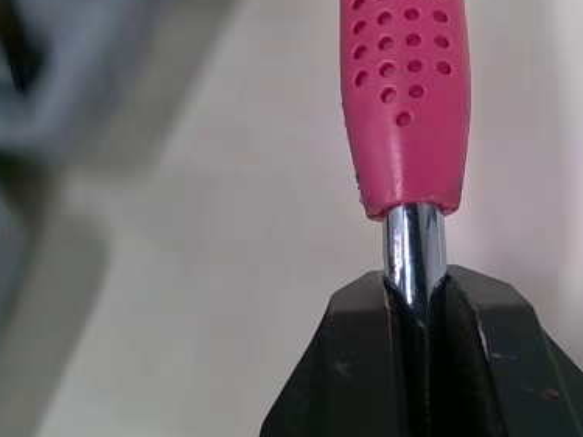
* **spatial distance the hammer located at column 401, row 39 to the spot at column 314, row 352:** 5.7 centimeters
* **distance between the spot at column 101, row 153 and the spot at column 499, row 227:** 9.6 centimeters
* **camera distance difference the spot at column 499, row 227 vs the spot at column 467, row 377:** 6.2 centimeters
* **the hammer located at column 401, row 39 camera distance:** 10.2 centimeters
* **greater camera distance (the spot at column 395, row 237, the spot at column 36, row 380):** the spot at column 36, row 380
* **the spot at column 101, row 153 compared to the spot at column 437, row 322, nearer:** the spot at column 437, row 322
